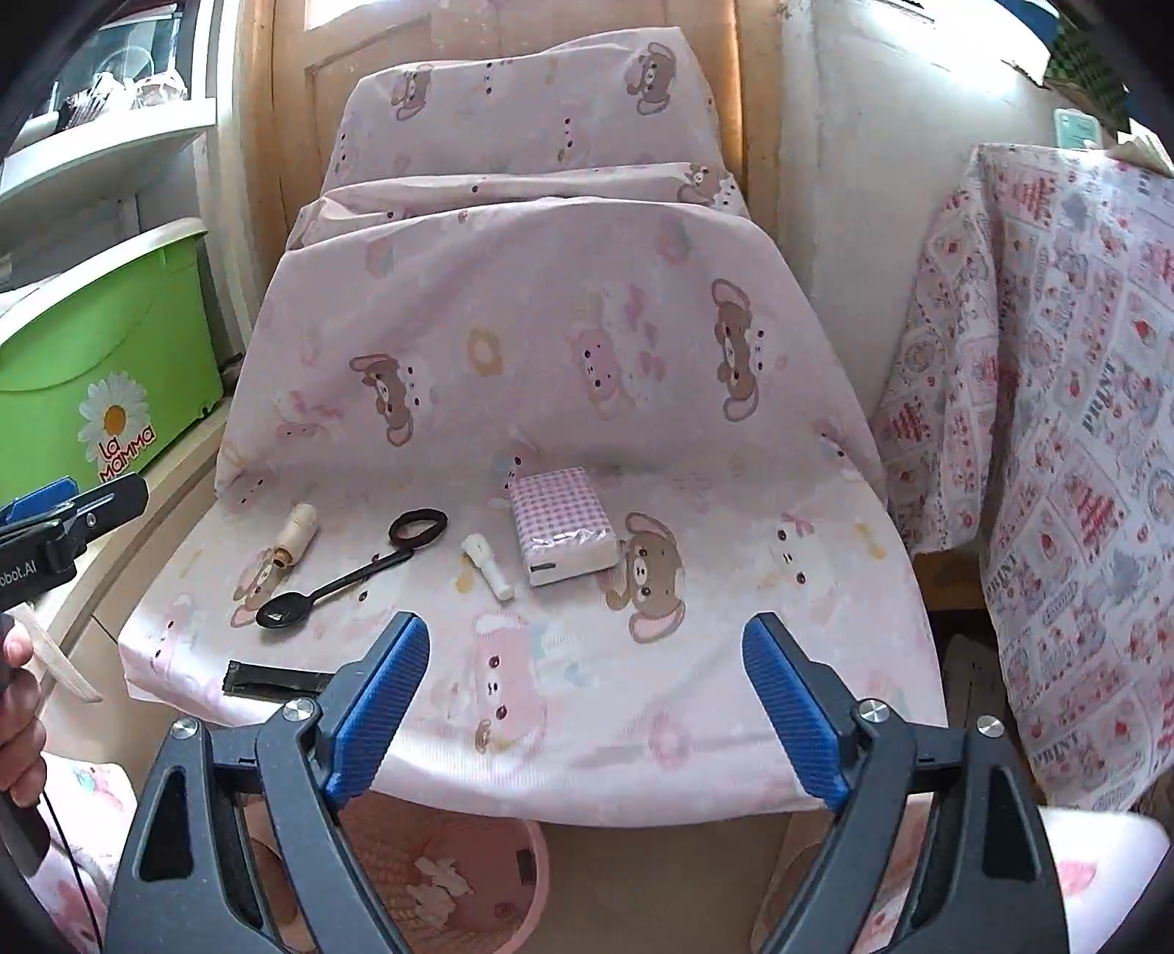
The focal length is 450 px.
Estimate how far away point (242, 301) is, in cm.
43.3
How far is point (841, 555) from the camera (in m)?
0.257
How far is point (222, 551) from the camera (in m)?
0.283
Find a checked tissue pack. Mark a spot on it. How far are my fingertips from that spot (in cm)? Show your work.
Where the fingertips would meet: at (590, 619), depth: about 12.9 cm
Checked tissue pack: at (562, 525), depth: about 25.4 cm
Forward = object depth - fingertip depth = 25.4 - 12.9 = 12.5 cm
Right of the fingertips: about -1.5 cm
Down from the fingertips: about -1.9 cm
Distance = sqrt(forward^2 + right^2 + down^2) = sqrt(12.5^2 + (-1.5)^2 + (-1.9)^2) = 12.7 cm
